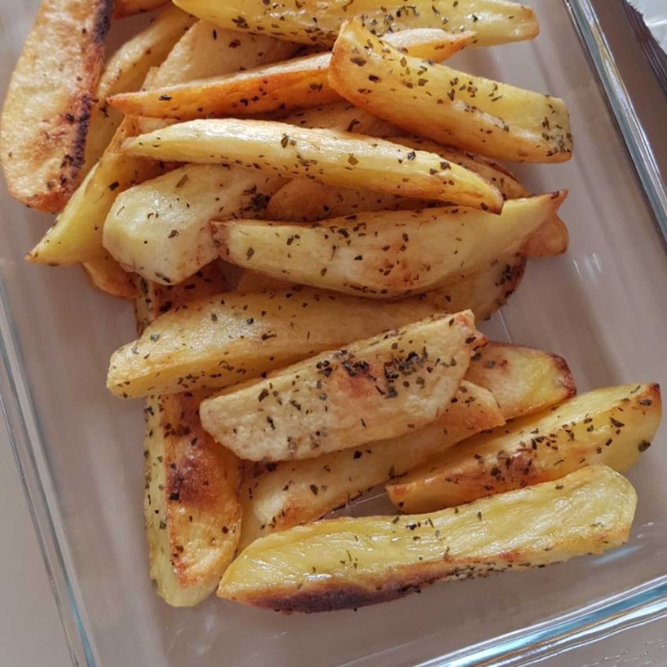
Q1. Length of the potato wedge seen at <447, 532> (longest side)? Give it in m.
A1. close to 0.093m

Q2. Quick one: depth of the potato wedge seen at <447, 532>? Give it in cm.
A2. 25.4cm, roughly.

